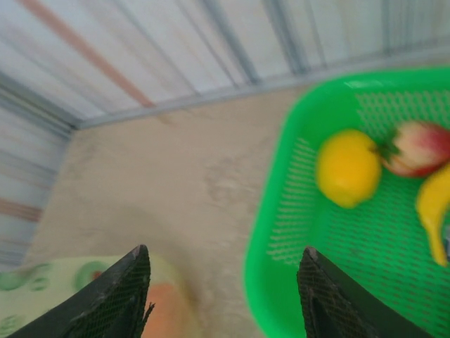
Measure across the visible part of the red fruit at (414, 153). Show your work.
True size ≈ 5.4 cm
Endpoints: (414, 121), (414, 176)
Apparent size = 176 - 121 = 55 px
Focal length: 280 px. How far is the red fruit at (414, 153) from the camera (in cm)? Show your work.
Depth = focal length · true size / apparent size = 280 · 5.4 / 55 = 27.5 cm
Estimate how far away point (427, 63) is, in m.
0.362
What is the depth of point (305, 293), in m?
0.087
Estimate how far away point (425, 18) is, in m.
0.346
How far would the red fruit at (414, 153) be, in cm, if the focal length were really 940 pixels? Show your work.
Depth = focal length · true size / apparent size = 940 · 5.4 / 55 = 92.3 cm
